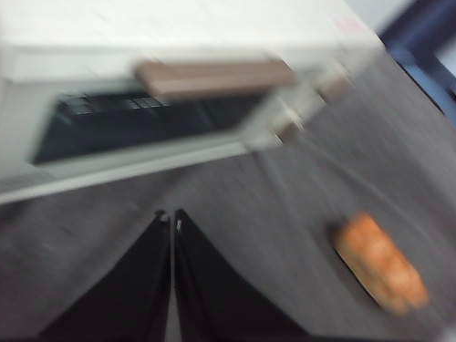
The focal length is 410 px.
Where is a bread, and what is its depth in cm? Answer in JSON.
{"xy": [380, 260], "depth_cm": 45.6}
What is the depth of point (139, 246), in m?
0.096
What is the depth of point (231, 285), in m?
0.080
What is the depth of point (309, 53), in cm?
35.0
